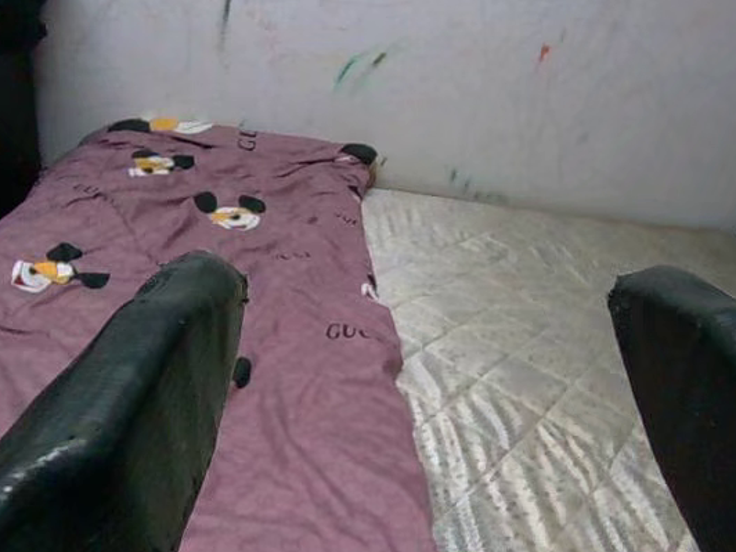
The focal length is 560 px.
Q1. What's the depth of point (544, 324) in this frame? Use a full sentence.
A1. The picture puts point (544, 324) at a depth of 92.9 cm.

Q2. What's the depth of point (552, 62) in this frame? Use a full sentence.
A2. The picture puts point (552, 62) at a depth of 128.1 cm.

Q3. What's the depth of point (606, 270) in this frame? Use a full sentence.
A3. The picture puts point (606, 270) at a depth of 117.0 cm.

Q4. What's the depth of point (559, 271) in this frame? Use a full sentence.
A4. The picture puts point (559, 271) at a depth of 112.2 cm.

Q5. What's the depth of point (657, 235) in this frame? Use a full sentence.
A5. The picture puts point (657, 235) at a depth of 141.2 cm.

